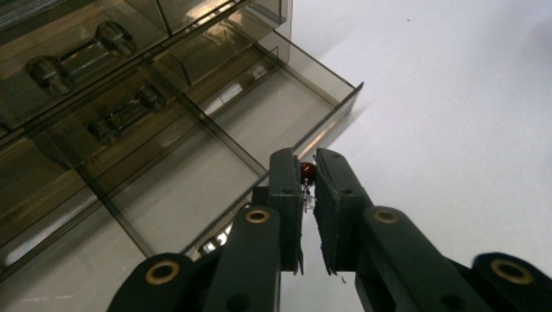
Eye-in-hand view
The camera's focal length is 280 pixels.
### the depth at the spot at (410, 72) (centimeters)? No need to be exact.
about 22cm

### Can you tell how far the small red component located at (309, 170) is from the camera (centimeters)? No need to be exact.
about 10cm

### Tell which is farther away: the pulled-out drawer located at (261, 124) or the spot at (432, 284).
the pulled-out drawer located at (261, 124)

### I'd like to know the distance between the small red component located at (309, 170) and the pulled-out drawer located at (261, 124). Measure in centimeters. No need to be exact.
about 10cm

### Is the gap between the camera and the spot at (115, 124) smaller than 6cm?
no

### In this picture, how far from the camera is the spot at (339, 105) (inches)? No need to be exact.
about 6in

